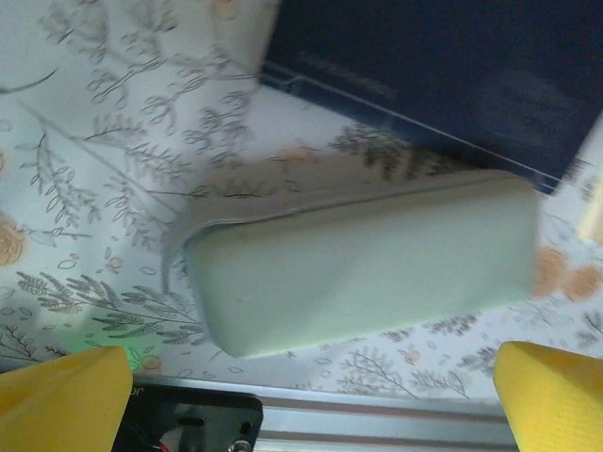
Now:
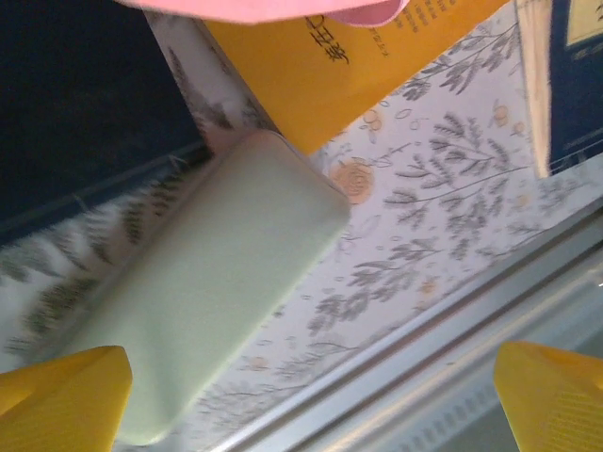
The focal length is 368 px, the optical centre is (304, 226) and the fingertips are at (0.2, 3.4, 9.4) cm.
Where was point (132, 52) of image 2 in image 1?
[594, 90]
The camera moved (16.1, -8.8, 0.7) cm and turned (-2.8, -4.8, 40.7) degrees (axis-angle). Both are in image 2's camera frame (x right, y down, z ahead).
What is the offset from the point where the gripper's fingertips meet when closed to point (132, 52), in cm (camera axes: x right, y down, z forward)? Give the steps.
Match in image 1: (594, 90)
Lens distortion: small
Corrected for the turn = (594, 90) rotated by (2.8, 4.8, -40.7) degrees = (470, -121)
Disparity in x = 470 − 132 = 338 px
Pixels from centre = 470 − 304 = 166 px
Depth = (focal length × move right − pixels from centre × move ahead) ÷ disparity = (368 × 16.1 − 166 × 0.7) ÷ 338 = (5924.8 − 116.2) ÷ 338 = 5808.6 ÷ 338 = 17.2 cm
Right of the camera ≈ -8.2 cm
Down from the camera ≈ -8.3 cm
Offset = (right, down, depth) − fingertips = (-8.2, -8.3, 17.2) − (0.2, 3.4, 9.4) = (-8.4, -11.7, 7.8) cm
Between the fingers? no
